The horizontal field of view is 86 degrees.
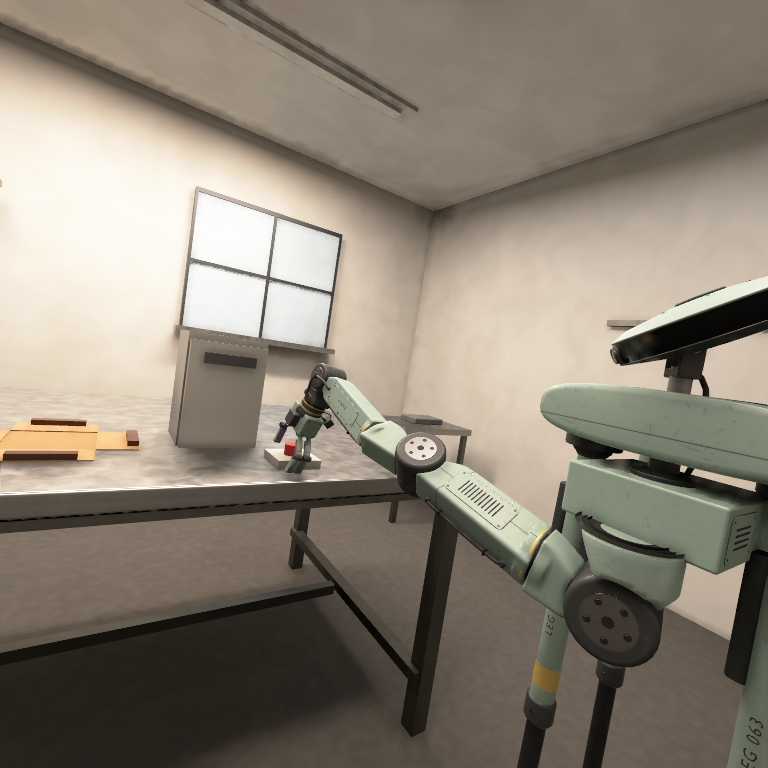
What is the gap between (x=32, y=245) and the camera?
287.6 cm

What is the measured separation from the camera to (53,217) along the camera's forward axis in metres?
2.917

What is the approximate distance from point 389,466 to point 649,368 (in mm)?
2573

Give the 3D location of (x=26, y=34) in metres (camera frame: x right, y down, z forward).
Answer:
(-2.372, -2.319, 2.722)

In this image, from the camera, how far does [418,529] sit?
10.153 feet

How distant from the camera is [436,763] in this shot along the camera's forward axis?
128.4 centimetres

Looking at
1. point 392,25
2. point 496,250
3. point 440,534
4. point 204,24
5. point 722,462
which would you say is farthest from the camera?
point 496,250

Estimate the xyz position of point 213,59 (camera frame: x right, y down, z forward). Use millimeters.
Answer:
(-1119, -2131, 2694)

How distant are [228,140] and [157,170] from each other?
64.8 centimetres

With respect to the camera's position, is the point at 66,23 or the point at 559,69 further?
the point at 66,23

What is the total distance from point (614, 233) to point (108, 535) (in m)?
3.825

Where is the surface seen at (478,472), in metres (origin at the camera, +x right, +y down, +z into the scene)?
(0.876, 0.821, 3.805)

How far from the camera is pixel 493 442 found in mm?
3694

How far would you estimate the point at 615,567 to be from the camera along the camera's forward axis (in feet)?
1.647

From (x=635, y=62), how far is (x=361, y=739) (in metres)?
3.323

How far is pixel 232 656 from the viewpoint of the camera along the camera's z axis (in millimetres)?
1589

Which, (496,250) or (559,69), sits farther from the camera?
(496,250)

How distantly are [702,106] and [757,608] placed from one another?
308.1 centimetres

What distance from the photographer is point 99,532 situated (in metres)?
2.352

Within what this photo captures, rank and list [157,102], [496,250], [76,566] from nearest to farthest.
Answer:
[76,566] < [157,102] < [496,250]

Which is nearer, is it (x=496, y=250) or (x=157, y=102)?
(x=157, y=102)

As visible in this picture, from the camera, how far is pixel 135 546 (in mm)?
2263

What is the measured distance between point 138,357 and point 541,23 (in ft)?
11.263
